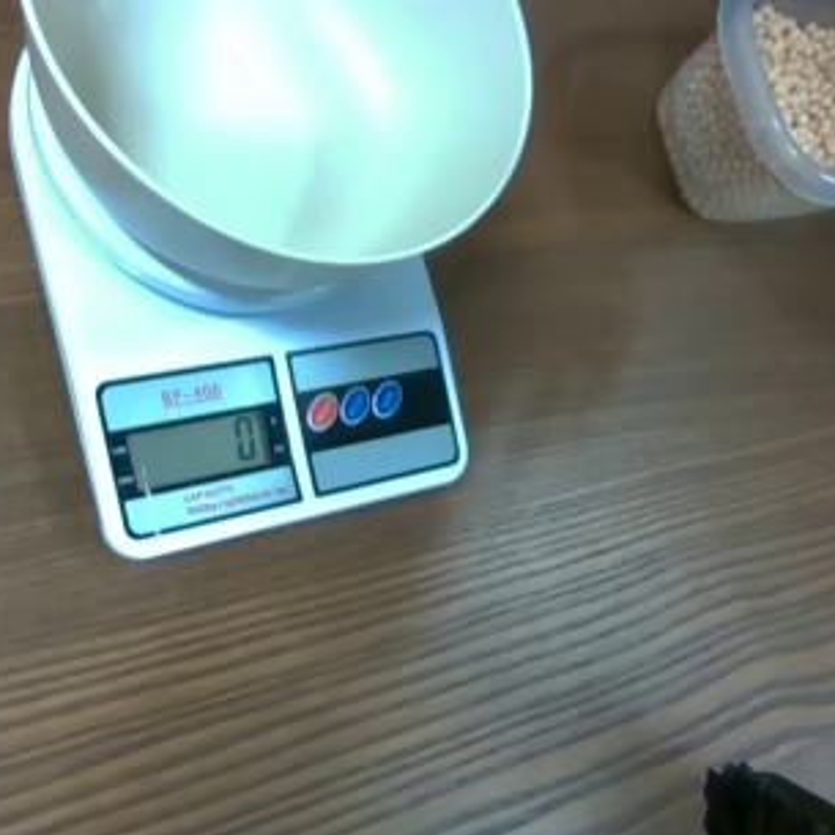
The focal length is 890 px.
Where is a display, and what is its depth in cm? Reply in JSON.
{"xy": [184, 453], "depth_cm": 31.3}
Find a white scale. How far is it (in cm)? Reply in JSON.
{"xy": [264, 406], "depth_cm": 32.7}
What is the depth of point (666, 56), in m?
0.48
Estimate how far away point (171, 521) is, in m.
0.31
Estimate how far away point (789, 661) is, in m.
0.44
